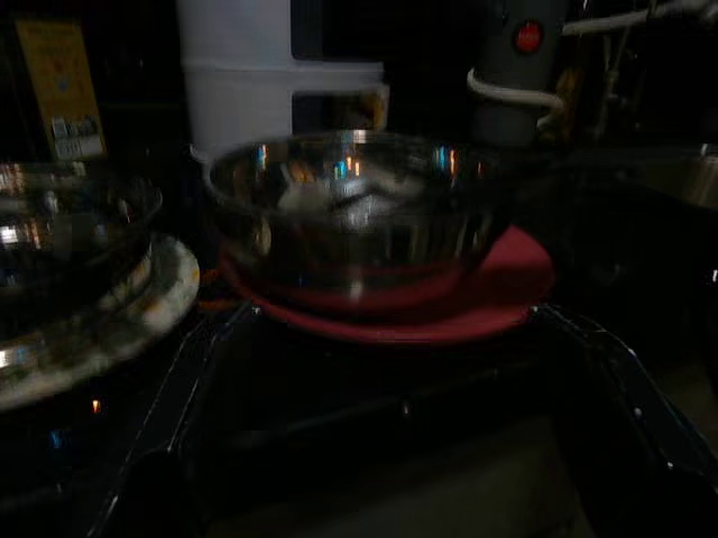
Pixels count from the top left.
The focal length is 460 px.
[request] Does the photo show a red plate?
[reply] yes
